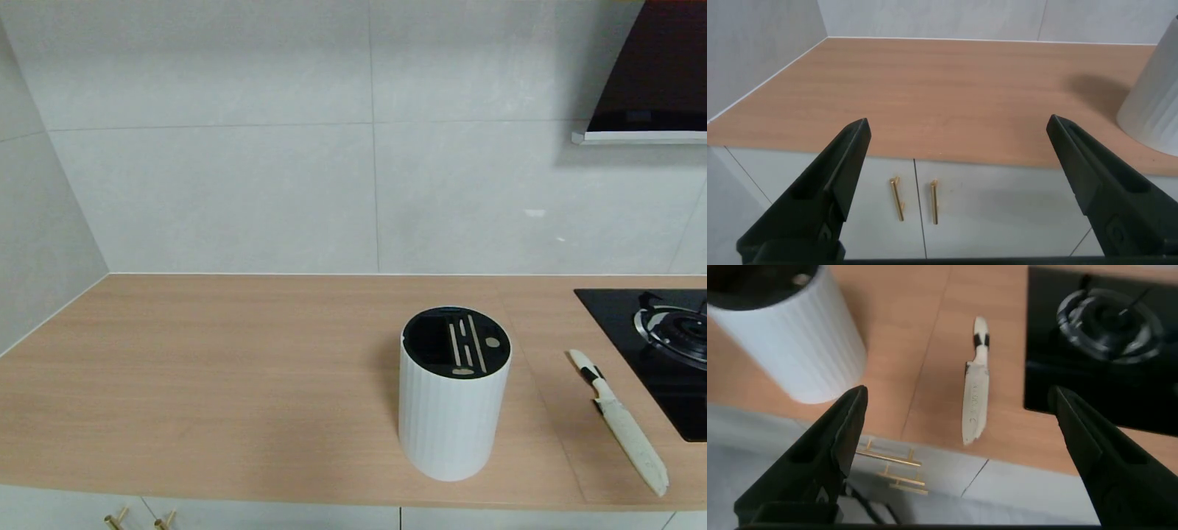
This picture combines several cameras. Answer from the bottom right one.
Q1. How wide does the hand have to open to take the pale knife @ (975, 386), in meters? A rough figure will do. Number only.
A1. 0.04

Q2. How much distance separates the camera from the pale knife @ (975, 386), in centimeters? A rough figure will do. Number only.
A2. 43

